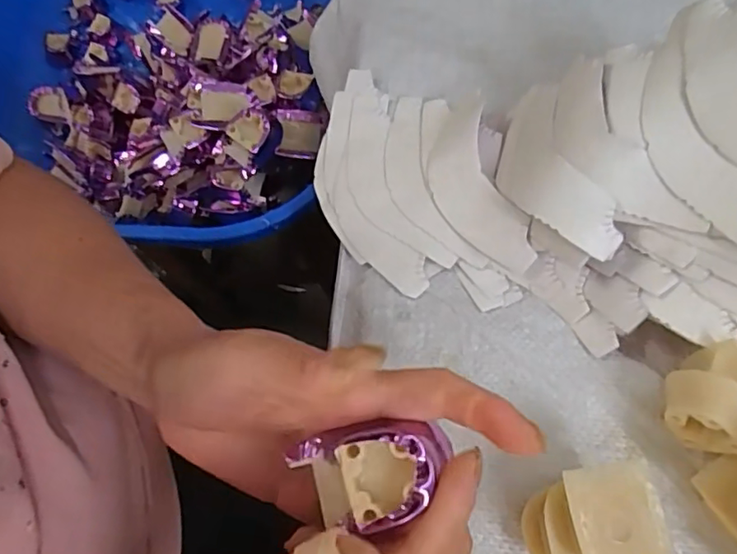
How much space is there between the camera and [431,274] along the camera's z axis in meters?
0.31

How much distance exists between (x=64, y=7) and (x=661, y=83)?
0.75m

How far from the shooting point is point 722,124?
237 millimetres

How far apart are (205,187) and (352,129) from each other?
0.21m

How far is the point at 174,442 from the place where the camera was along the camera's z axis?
233 millimetres

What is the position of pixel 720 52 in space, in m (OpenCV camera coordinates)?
(0.147, -0.094, 0.235)

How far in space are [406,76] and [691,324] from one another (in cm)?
21.5

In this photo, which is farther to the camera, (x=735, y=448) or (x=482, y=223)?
(x=482, y=223)

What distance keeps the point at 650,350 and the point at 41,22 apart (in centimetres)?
78.6

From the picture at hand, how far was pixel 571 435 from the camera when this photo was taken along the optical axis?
27.9 cm

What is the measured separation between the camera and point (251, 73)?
49.8 cm

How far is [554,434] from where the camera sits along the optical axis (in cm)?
28.0

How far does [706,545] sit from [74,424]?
30.7 centimetres

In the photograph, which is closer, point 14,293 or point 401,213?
point 14,293

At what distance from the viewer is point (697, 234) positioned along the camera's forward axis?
0.25m

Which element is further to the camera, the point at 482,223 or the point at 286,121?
the point at 286,121

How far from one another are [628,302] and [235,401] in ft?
0.62

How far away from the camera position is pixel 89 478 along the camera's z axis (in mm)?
269

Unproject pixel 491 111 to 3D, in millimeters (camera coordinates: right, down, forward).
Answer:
(75, -100, 343)

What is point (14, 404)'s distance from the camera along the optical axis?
256 mm

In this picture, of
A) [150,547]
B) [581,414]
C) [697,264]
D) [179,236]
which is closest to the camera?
[697,264]

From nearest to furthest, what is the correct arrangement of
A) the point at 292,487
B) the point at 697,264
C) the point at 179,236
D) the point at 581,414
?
the point at 292,487 < the point at 697,264 < the point at 581,414 < the point at 179,236

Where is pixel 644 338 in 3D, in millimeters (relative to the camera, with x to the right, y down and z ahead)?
(143, 32, 291)
